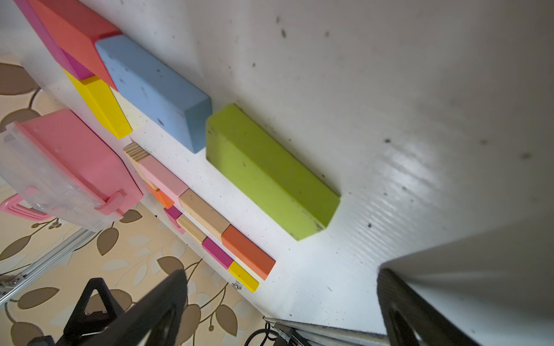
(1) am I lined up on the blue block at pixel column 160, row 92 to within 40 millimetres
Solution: no
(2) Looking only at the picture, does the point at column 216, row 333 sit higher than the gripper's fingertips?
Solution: no
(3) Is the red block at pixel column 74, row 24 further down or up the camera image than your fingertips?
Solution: up
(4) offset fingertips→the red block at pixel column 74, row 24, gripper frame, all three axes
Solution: left by 102 millimetres / up by 105 millimetres / forward by 50 millimetres
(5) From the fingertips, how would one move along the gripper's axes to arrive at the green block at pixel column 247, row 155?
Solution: left by 14 millimetres / up by 59 millimetres / forward by 7 millimetres
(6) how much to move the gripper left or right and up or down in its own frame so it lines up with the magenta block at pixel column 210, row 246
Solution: left by 120 millimetres / down by 166 millimetres
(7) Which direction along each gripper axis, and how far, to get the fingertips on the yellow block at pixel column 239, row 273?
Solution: left by 69 millimetres / down by 195 millimetres / forward by 151 millimetres
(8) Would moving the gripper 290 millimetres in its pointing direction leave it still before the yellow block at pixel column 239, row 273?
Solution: no
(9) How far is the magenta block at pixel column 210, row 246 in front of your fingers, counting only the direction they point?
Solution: ~175 millimetres
